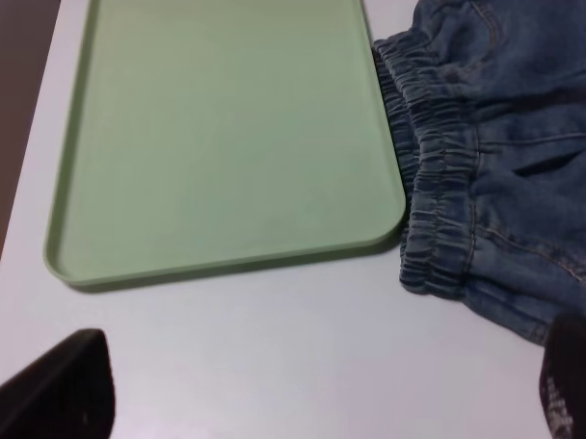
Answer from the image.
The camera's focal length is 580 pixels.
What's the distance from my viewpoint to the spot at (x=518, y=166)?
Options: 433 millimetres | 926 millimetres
433 millimetres

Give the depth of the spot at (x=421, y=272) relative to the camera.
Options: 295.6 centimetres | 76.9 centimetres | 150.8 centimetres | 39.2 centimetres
39.2 centimetres

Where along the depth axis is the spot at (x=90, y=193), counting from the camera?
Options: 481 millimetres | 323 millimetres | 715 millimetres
481 millimetres

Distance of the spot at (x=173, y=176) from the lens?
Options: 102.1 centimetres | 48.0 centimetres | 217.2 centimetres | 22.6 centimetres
48.0 centimetres

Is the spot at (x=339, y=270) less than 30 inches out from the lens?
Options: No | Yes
Yes

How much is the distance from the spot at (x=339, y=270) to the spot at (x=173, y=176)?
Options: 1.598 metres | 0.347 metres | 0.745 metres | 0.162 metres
0.162 metres

